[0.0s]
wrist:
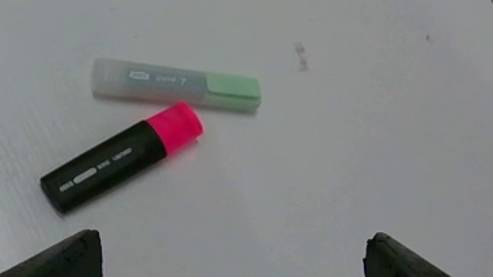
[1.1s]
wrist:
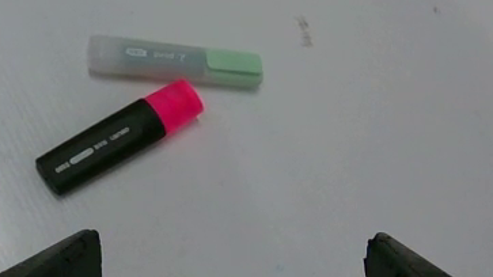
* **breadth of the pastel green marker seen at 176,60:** 2.2 cm.
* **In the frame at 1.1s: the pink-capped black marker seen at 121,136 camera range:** 30.5 cm.
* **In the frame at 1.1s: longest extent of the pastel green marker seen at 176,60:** 11.6 cm.
